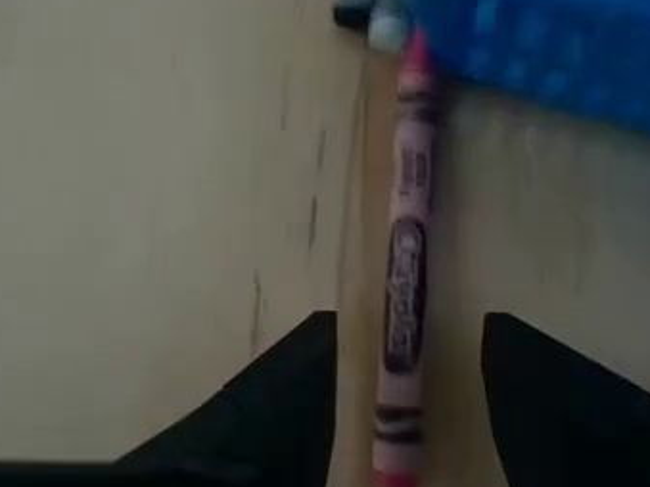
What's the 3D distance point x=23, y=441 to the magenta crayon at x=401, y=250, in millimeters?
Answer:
Approx. 85 mm
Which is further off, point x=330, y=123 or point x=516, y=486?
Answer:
Point x=330, y=123
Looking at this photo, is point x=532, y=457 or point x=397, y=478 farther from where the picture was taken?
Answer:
Point x=397, y=478
